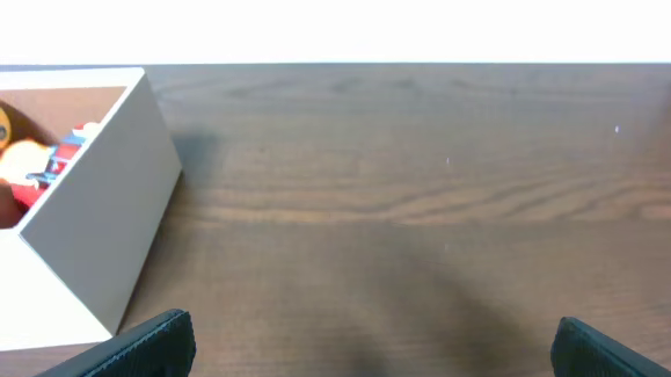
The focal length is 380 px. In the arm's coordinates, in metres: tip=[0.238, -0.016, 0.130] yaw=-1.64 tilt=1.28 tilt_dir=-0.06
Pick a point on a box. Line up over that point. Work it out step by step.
Box: at (75, 247)
Spot straight below the gripper: below the image
Gap right in the image ≈ -0.166 m
Gap up in the image ≈ 0.093 m
Image right, in the arm's axes = (cos(yaw), sin(yaw)) = (cos(-1.64), sin(-1.64)) = (-0.069, -0.998)
Image up, in the arm's axes = (-sin(yaw), cos(yaw)) = (0.998, -0.069)
Move = gap right × image right + gap up × image up = -0.166 × (-0.069, -0.998) + 0.093 × (0.998, -0.069) = (0.104, 0.159) m
Goal = tip + move = (0.238, -0.016) + (0.104, 0.159) = (0.342, 0.143) m
Length of the move = √(0.104² + 0.159²) = 0.190 m
Lined up to begin with (within 0.02 m)? 0.190 ≥ 0.02, so no
